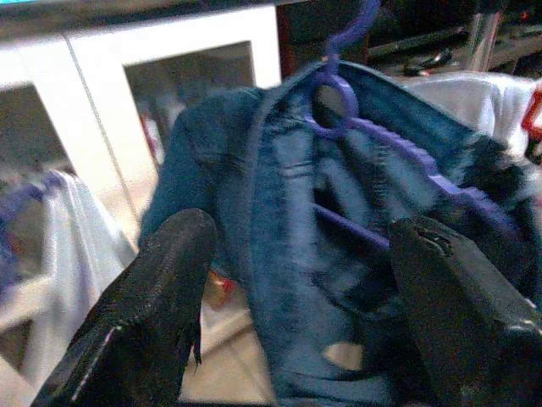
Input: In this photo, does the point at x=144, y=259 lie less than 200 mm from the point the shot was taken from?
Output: yes
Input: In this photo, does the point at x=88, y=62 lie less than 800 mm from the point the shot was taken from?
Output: yes
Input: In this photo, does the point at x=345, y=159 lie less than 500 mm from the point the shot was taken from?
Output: yes
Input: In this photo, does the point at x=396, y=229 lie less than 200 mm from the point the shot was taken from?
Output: yes
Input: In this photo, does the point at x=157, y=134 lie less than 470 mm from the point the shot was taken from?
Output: no
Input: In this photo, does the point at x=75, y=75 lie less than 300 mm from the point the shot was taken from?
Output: no
